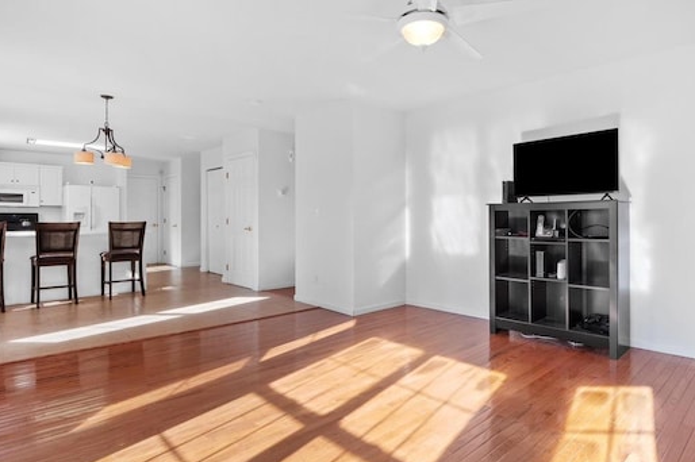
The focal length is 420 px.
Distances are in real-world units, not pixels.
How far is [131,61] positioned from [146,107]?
1826 millimetres

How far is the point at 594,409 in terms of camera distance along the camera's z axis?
2.54 m

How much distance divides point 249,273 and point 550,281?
4771 millimetres

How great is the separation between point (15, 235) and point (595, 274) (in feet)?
22.8

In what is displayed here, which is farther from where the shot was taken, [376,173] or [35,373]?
[376,173]

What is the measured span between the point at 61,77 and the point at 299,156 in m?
2.78

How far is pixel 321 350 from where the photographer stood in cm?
378

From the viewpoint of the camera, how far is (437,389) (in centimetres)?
287

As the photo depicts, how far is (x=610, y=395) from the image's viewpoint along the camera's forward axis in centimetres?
275

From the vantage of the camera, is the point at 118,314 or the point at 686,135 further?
the point at 118,314

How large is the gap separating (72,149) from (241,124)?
4547mm

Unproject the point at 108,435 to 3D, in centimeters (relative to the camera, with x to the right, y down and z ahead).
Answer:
(-130, 111, 235)

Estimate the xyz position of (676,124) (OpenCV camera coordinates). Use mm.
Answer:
(2811, -907, 3464)

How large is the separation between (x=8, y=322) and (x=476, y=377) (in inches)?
198

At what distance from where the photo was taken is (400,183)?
5.68 meters

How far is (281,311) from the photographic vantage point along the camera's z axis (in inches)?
208

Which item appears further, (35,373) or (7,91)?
(7,91)

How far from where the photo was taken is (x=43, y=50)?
12.1 ft

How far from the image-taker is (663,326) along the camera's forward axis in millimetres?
3579

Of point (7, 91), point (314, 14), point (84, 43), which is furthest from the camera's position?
point (7, 91)

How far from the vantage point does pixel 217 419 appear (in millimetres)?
2509

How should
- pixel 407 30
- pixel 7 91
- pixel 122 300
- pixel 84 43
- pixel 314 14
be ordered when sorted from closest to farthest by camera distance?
pixel 407 30, pixel 314 14, pixel 84 43, pixel 7 91, pixel 122 300

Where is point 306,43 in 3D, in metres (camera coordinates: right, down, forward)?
(-0.34, -1.56, 3.48)
